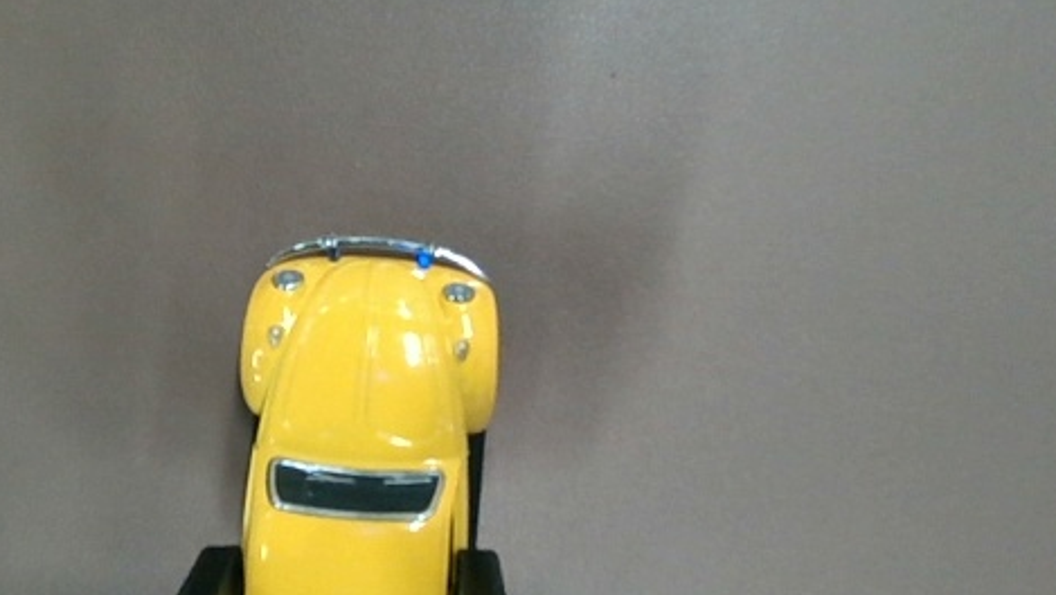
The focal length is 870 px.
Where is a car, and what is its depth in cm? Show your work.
Pixel: (372, 334)
Endpoints: (243, 521), (472, 526)
Span in the image = sqrt((472 - 243)^2 + (526 - 521)^2) = 229 px
Actual span ≈ 4.0 cm
Distance = focal length * actual span / span in the image = 870 * 4.0 / 229 = 15.2 cm
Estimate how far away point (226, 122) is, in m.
0.166
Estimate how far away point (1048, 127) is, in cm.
16.7
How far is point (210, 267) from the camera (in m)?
0.169
